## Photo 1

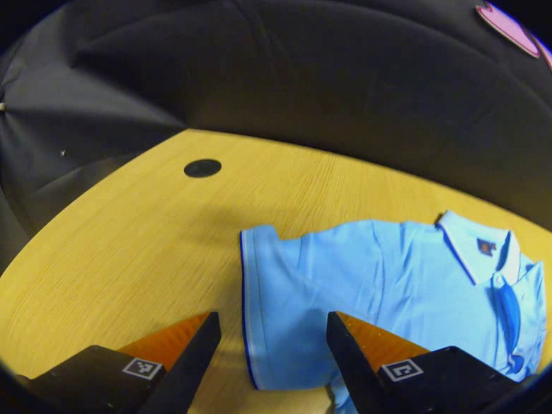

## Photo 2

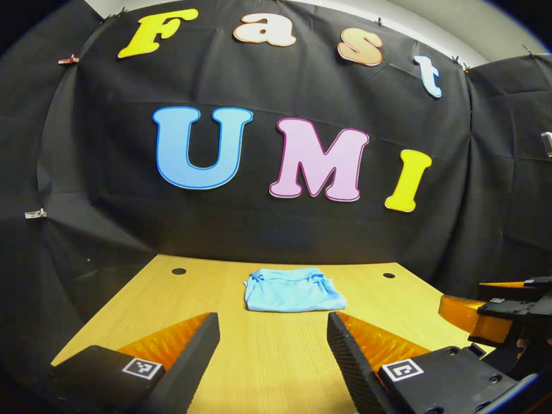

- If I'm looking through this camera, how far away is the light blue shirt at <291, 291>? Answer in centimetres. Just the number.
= 67.3
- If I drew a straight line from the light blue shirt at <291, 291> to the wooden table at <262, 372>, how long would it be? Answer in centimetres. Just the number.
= 36.0
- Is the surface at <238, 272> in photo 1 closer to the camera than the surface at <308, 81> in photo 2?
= yes
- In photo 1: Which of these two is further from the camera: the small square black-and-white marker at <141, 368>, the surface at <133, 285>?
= surface at <133, 285>
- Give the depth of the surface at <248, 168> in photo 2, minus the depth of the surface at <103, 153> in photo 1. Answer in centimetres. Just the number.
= 38.8
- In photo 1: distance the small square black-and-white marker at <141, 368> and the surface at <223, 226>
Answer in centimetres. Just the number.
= 16.5
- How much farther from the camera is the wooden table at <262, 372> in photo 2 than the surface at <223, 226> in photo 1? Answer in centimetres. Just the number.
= 11.4
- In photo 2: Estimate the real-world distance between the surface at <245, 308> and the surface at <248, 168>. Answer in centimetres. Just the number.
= 49.5
